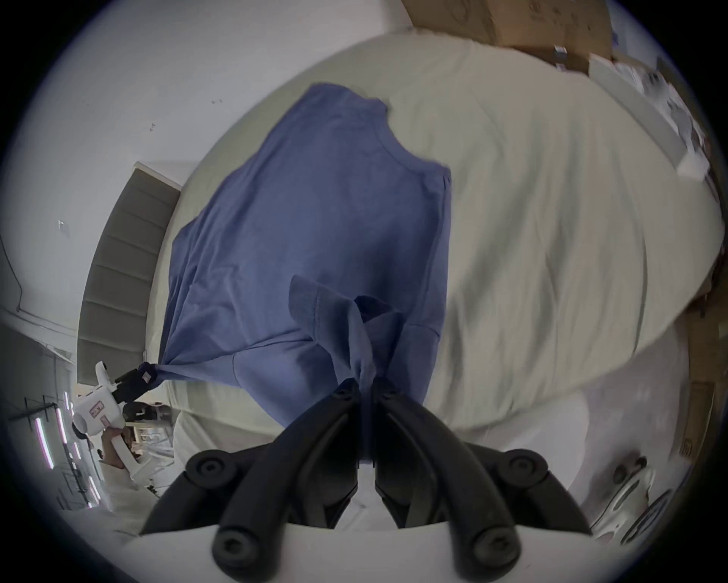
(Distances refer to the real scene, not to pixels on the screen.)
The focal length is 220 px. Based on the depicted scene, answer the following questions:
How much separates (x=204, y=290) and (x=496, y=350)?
1.327ft

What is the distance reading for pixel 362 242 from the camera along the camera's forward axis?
198mm

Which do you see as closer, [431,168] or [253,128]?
[431,168]

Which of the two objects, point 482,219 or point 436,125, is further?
point 436,125

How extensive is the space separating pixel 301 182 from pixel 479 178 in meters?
0.22

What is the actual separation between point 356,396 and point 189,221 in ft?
2.42

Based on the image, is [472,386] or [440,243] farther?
[440,243]

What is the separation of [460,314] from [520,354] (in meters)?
0.06

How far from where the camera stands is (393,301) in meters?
0.17

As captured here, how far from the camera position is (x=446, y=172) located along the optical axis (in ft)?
0.59

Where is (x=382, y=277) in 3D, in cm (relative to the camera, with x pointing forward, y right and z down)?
(18.0, 1.6, -1.2)

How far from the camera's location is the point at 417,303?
6.18 inches

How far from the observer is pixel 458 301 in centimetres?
15.3

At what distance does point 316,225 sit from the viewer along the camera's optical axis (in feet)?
0.74

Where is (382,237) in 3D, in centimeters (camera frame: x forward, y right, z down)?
(19.2, 1.7, -5.0)

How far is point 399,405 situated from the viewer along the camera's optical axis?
78 mm

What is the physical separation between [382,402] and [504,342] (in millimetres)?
108

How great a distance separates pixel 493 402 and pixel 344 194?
24.3 cm

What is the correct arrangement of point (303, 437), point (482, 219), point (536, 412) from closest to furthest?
point (303, 437)
point (536, 412)
point (482, 219)

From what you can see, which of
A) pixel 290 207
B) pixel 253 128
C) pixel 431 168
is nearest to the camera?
pixel 431 168

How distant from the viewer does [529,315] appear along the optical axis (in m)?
0.13

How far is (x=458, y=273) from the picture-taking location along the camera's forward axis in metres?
0.16

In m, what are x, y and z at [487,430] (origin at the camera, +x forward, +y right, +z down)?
(0.126, 0.095, 0.107)
